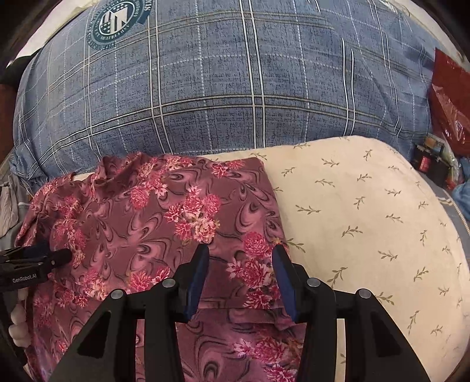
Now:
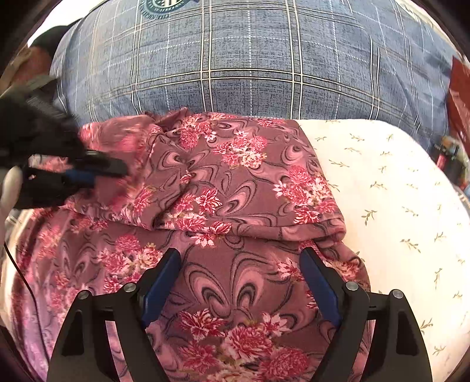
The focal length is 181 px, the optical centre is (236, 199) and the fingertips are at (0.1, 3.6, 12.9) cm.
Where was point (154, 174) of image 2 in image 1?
[109, 250]
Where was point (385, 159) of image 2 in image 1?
[363, 186]
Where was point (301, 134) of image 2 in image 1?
[261, 179]
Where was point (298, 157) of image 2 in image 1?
[255, 220]
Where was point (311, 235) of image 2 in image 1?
[260, 320]
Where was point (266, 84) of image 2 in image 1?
[223, 113]
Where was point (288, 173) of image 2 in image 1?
[243, 246]
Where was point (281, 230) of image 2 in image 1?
[228, 312]
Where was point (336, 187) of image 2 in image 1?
[301, 246]
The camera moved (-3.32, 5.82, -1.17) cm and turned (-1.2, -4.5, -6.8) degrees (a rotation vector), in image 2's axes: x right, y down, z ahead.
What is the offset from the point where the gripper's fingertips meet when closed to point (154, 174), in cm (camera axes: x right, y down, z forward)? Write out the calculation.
Same point in image 1: (109, 250)
Lens distortion: too large to triangulate
Estimated depth ≈ 15.8 cm
Right of the camera ≈ -7.7 cm
Down from the camera ≈ -2.4 cm
Offset = (right, down, depth) - fingertips = (-7.7, -2.4, 15.8) - (0.1, 3.6, 12.9) = (-7.8, -6.0, 2.9) cm
Is that point where the fingertips would close? no
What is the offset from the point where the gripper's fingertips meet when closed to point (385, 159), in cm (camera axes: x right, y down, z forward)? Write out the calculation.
Same point in image 1: (363, 186)
Lens distortion: too large to triangulate
Estimated depth ≈ 19.5 cm
Right of the camera ≈ 22.2 cm
Down from the camera ≈ -6.0 cm
Offset = (right, down, depth) - fingertips = (22.2, -6.0, 19.5) - (0.1, 3.6, 12.9) = (22.1, -9.6, 6.6) cm
Is that point where the fingertips would close? no
